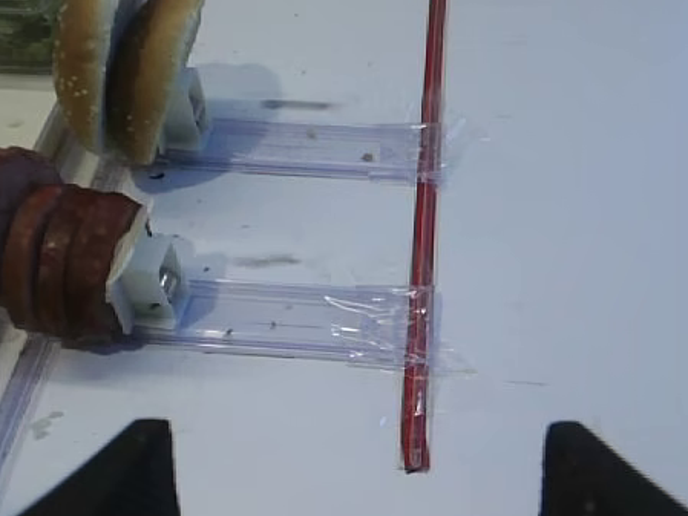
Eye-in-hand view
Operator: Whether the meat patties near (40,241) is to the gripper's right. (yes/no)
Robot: no
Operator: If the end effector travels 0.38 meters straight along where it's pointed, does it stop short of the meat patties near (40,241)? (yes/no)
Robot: no
